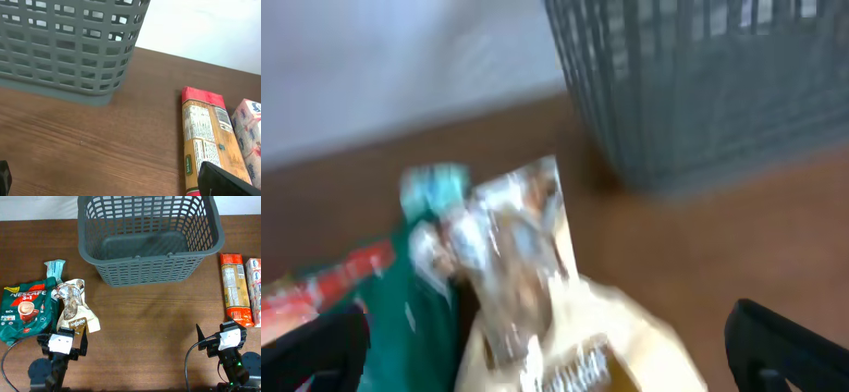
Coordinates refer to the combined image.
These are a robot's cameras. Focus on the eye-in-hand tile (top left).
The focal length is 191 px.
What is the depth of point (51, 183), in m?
0.239
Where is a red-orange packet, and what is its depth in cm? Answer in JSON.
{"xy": [207, 142], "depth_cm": 28.5}
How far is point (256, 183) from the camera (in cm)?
26.2
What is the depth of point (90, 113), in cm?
34.7
